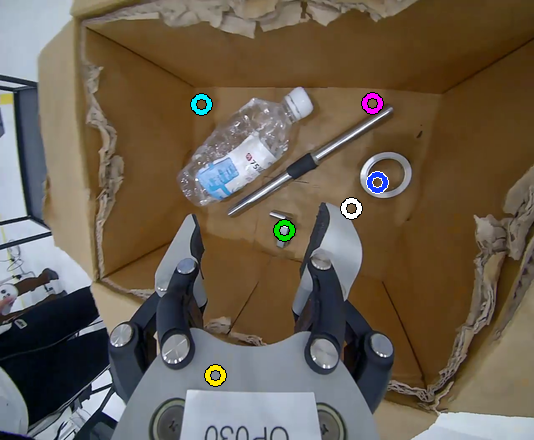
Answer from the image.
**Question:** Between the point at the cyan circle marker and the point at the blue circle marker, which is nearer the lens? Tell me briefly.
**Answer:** Going with the point at the blue circle marker.

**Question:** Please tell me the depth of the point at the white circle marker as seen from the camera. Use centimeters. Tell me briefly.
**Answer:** Looks like 24.2 centimeters.

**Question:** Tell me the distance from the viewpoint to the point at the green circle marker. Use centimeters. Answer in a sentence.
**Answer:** The point at the green circle marker sits about 26.4 centimeters away.

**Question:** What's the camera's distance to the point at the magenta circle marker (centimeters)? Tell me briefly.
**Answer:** Roughly 20.6 centimeters.

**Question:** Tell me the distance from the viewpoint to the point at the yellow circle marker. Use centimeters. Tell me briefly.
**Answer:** Somewhere near 6.3 centimeters.

